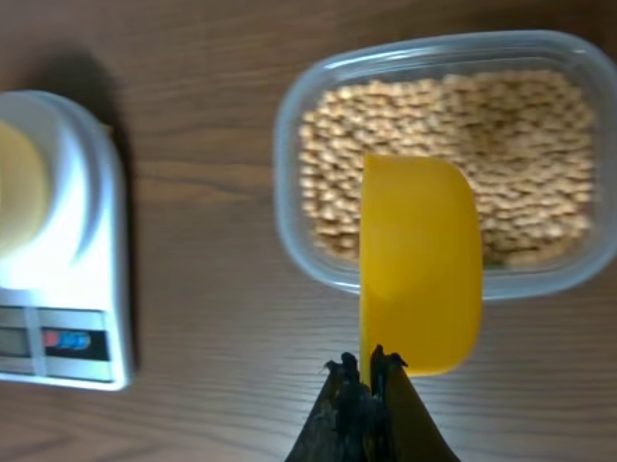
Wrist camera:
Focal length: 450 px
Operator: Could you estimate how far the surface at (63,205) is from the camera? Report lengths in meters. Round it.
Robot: About 0.33 meters.
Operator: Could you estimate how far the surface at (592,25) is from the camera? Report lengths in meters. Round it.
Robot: About 0.24 meters.
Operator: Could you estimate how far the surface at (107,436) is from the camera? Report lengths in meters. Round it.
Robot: About 0.36 meters.
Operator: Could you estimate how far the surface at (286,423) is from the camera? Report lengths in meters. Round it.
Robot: About 0.31 meters.
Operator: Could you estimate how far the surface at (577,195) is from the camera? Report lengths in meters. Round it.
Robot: About 0.20 meters.
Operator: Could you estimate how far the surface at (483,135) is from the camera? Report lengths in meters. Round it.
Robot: About 0.22 meters.
